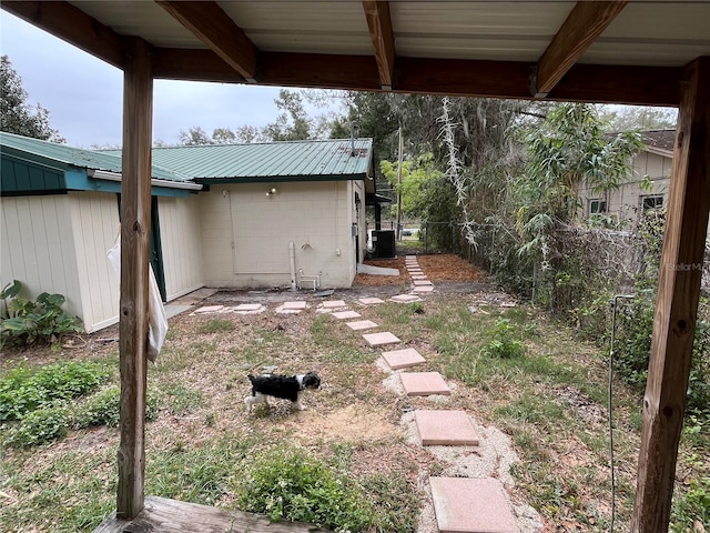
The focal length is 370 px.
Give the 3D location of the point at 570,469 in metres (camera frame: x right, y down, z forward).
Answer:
(1.34, 1.26, 2.30)

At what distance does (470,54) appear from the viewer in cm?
173

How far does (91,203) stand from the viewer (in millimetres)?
5332

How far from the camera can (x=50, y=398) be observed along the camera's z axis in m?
3.24

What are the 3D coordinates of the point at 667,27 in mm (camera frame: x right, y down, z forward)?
(1123, -859, 1329)

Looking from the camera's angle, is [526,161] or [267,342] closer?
[267,342]

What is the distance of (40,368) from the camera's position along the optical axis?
154 inches

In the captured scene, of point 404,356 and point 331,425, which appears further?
point 404,356

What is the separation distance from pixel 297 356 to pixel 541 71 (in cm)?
357

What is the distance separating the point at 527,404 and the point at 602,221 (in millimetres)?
2832

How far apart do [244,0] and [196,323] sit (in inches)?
202

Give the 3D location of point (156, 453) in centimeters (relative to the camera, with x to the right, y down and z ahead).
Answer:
(-135, 128, 253)

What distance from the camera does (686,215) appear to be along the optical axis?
1439mm

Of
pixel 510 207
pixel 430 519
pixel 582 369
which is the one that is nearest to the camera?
pixel 430 519

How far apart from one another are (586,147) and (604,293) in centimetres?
195

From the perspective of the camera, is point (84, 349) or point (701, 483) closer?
point (701, 483)

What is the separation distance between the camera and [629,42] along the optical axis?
1.45 m

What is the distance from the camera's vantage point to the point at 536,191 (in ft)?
17.5

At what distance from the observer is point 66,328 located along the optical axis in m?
4.81

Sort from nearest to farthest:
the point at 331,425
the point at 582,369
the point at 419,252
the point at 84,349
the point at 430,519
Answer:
the point at 430,519 < the point at 331,425 < the point at 582,369 < the point at 84,349 < the point at 419,252

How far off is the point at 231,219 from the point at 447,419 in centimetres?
691

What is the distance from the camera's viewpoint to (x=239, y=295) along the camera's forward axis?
7781 millimetres

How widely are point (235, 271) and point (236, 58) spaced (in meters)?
7.32
